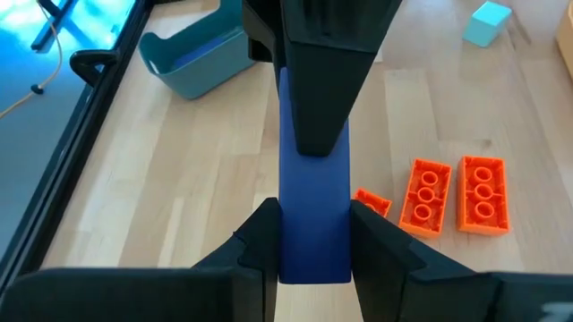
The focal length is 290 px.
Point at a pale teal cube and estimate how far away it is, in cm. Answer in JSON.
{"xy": [488, 21], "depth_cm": 30.6}
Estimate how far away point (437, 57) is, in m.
0.338
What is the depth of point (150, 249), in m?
0.303
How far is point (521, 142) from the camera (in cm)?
27.5
